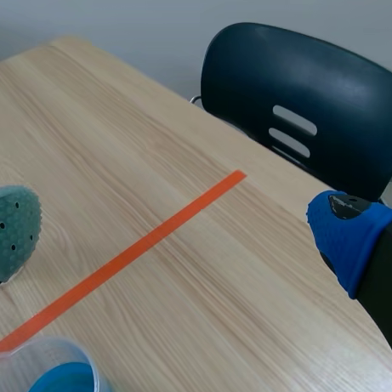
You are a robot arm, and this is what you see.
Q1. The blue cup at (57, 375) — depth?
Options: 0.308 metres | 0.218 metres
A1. 0.308 metres

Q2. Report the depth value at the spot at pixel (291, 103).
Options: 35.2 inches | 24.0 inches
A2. 24.0 inches

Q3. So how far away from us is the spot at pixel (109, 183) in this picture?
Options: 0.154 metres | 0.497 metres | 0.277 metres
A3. 0.497 metres

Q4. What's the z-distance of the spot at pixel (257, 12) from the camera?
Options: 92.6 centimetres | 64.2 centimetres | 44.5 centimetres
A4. 92.6 centimetres

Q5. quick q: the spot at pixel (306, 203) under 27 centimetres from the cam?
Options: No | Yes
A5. No

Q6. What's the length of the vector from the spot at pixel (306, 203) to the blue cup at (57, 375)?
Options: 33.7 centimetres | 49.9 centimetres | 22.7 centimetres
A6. 33.7 centimetres

